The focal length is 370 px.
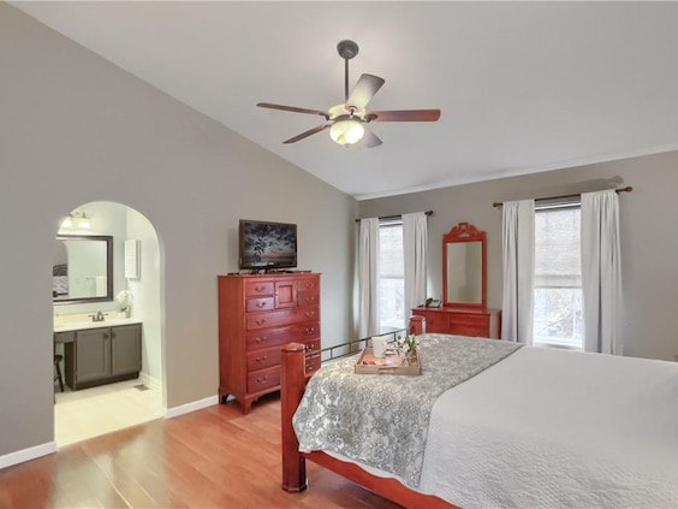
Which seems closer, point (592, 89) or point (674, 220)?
point (592, 89)

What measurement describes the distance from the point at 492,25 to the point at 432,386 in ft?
7.52

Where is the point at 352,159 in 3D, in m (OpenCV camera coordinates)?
(0.17, -1.18, 4.66)

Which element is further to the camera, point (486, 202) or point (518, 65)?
point (486, 202)

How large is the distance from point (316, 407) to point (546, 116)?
3121mm

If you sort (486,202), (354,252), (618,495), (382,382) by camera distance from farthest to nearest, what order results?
1. (354,252)
2. (486,202)
3. (382,382)
4. (618,495)

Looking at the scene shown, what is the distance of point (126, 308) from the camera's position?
4.87m

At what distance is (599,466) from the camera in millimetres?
1417

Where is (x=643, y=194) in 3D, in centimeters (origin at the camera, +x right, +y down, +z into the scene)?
(304, -60, 385)

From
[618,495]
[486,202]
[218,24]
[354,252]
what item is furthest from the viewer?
[354,252]

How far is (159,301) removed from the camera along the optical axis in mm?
4138

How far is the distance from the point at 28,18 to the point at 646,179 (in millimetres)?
5692

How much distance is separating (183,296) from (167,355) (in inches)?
23.4

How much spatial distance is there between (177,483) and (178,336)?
1532 millimetres

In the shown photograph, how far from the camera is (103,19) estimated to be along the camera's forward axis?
281 centimetres

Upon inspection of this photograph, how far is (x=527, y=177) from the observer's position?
4498 mm

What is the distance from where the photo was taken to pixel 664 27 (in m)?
2.36

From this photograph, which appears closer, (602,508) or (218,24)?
(602,508)

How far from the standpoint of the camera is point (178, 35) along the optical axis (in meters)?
2.86

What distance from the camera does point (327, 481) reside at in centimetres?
251

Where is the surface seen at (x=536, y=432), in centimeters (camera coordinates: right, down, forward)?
(82, 74, 159)

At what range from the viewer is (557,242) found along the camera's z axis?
4291 mm

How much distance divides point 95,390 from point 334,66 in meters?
4.39
